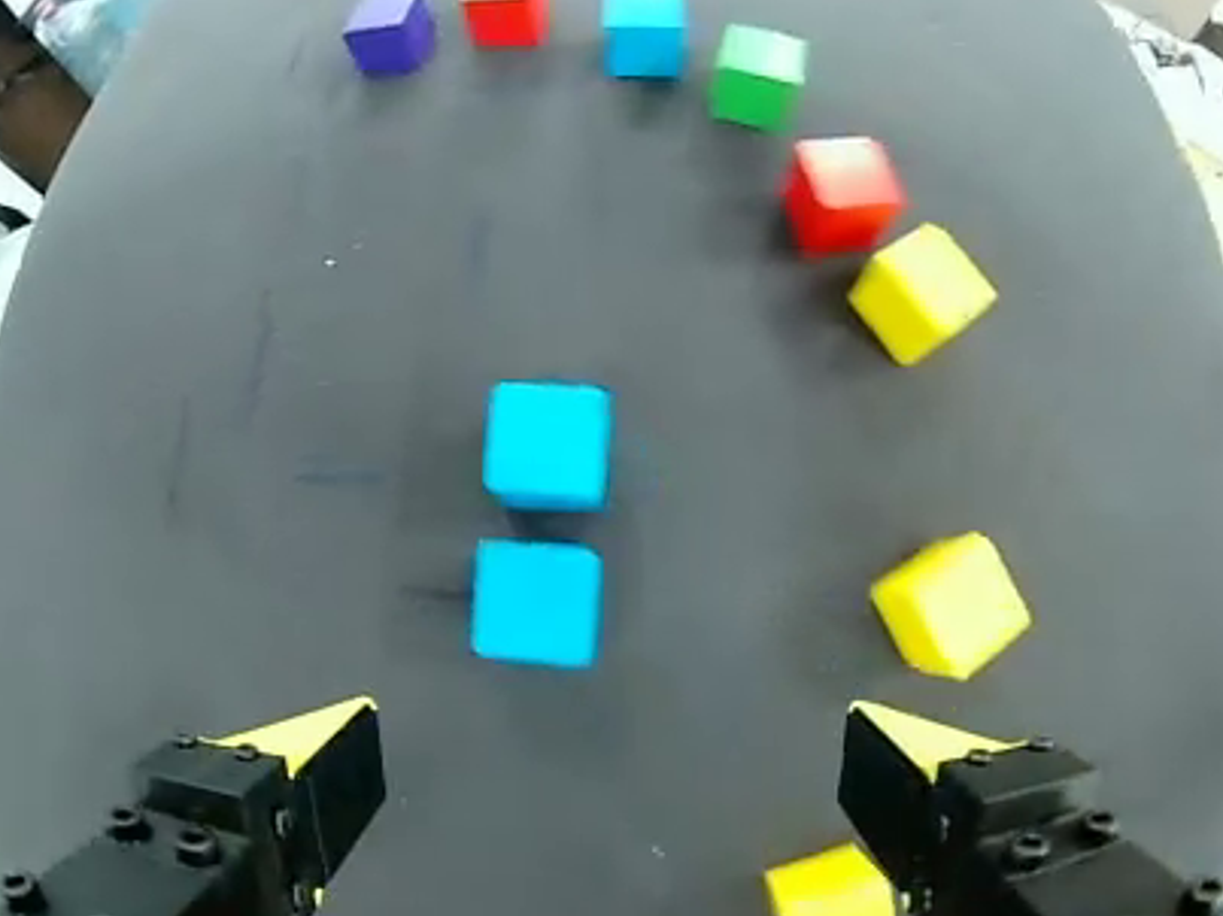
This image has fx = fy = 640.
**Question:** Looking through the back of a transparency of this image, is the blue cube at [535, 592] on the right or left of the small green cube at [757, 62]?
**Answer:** right

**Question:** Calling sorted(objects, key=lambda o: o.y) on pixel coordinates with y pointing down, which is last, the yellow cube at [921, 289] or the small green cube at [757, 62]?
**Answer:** the yellow cube

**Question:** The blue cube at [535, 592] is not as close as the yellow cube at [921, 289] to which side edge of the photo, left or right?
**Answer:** right

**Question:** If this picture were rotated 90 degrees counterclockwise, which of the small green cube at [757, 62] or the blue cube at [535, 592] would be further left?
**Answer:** the small green cube

